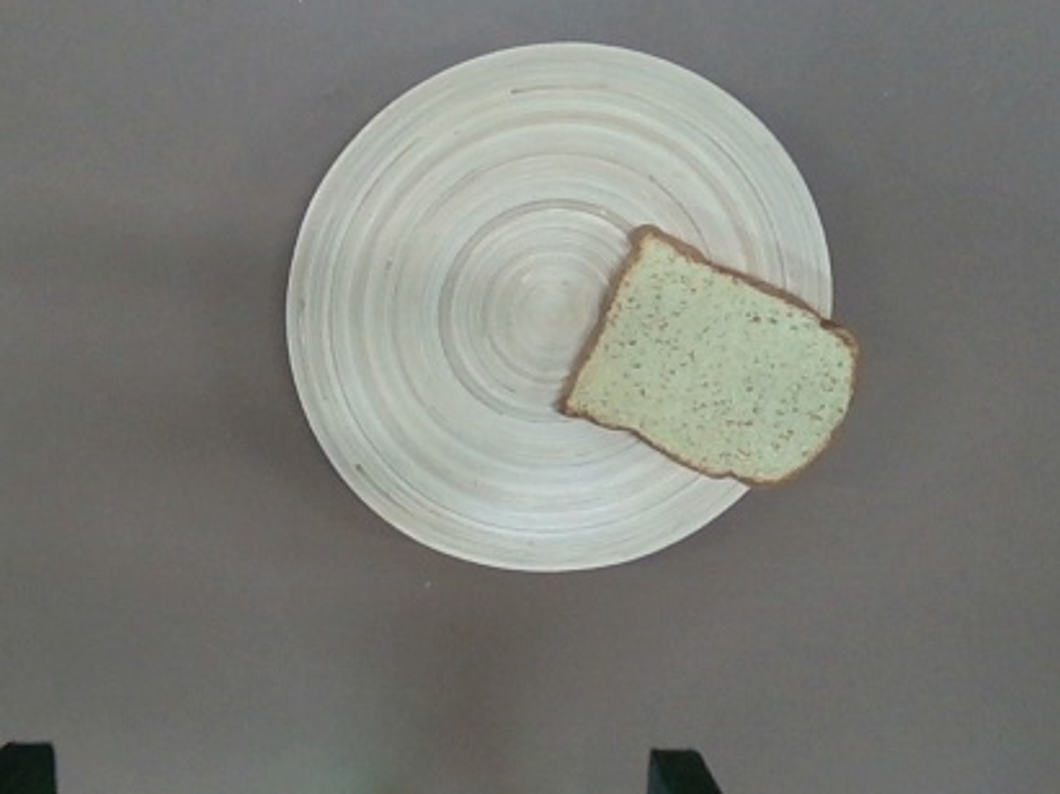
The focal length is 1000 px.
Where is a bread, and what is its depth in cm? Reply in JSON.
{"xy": [707, 364], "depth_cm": 54.6}
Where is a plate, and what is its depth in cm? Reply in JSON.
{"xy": [468, 230], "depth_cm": 55.5}
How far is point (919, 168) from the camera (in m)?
0.55
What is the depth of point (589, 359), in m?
0.56
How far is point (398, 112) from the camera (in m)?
0.51
